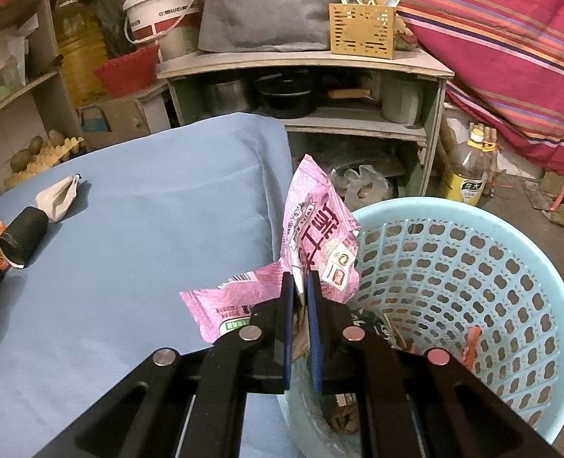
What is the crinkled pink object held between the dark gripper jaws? It is a pink printed plastic wrapper.
How far does the light blue perforated basket located at 496,276 lie from the point of view of this shot? Roughly 214 mm.
What's the depth of the pink snack wrapper located at 318,236 in this frame? About 129 mm from the camera.
Straight-line distance, the pink snack wrapper located at 318,236 to the light blue perforated basket located at 496,276? Looks like 222 mm.
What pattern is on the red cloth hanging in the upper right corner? Multicoloured stripes
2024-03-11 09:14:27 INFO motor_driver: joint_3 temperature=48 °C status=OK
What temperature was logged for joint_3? 48 °C
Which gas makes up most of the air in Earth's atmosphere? Nitrogen
What's the depth to the oil bottle located at 470,170? 765 mm.
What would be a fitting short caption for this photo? Gripper holding a wrapper by a basket
